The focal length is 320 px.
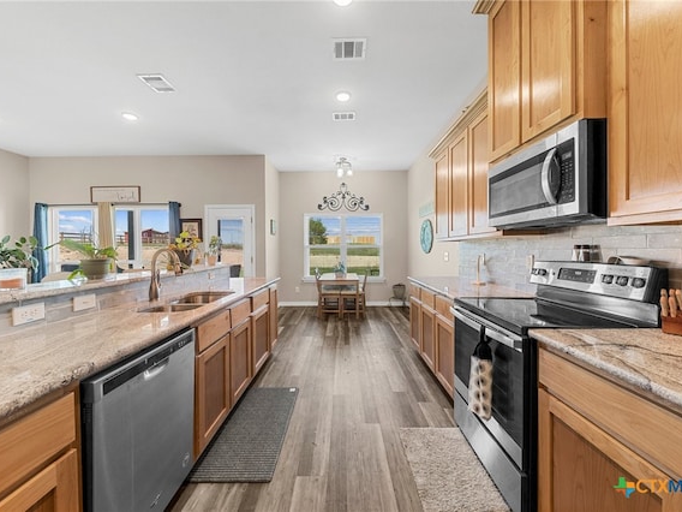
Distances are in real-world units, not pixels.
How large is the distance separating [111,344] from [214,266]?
2.37 metres

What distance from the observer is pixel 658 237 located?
146 cm

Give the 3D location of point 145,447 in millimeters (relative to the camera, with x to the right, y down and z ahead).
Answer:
(-782, 766, 1271)

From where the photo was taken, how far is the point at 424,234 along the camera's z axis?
18.3ft

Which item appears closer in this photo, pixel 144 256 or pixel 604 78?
pixel 604 78

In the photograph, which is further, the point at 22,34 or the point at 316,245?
the point at 316,245

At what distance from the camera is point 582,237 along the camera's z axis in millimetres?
1934

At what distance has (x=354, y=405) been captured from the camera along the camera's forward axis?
261 cm

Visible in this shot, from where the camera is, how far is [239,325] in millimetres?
2487

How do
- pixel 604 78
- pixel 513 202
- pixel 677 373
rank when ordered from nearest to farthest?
1. pixel 677 373
2. pixel 604 78
3. pixel 513 202

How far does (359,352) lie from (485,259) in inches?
70.1

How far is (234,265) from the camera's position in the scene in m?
5.52

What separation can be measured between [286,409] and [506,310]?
1.78 meters

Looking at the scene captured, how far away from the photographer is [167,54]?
272 centimetres

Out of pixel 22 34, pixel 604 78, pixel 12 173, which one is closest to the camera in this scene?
pixel 604 78

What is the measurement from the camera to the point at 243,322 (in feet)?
8.47

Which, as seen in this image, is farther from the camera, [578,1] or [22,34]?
[22,34]

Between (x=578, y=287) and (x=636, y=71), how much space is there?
39.7 inches

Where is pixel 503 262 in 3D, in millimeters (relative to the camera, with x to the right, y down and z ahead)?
(1442, 59, 2914)

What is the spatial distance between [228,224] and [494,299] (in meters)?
4.84

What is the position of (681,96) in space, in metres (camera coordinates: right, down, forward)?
(1.05, -0.49, 1.02)

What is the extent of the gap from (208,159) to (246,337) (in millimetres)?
4186

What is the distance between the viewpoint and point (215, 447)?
2.04 metres
